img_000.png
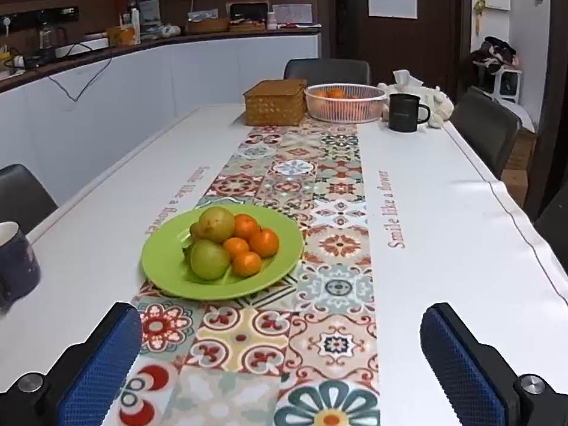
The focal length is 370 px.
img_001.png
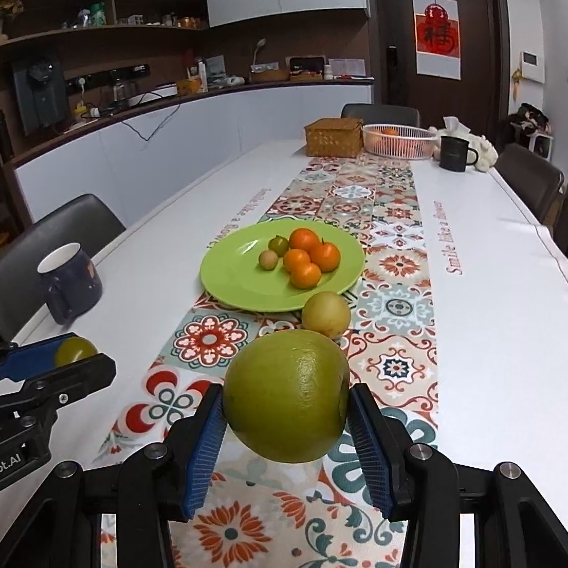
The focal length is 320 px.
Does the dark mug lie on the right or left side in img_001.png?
left

